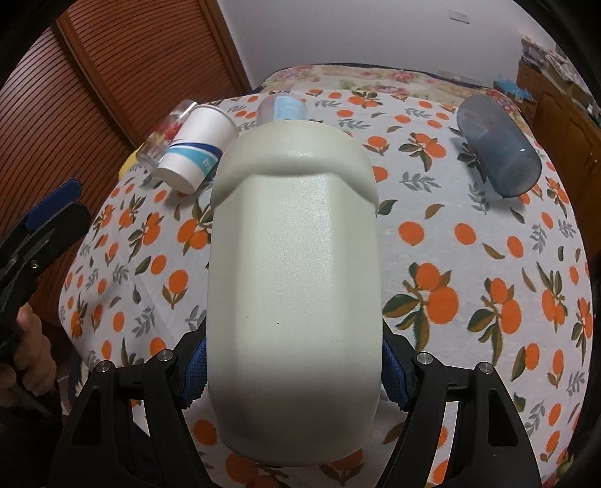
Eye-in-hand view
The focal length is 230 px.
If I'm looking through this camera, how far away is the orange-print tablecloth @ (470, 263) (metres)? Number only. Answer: 0.136
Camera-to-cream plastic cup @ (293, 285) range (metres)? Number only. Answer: 0.070
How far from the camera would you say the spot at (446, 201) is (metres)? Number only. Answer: 0.165
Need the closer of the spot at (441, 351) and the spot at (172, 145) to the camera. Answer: spot at (441, 351)
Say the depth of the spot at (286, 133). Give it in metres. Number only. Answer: 0.086
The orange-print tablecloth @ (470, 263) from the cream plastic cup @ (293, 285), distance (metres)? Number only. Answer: 0.147
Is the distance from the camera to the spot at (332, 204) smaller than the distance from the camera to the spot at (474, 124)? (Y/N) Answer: Y
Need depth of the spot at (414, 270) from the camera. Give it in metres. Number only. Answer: 0.146
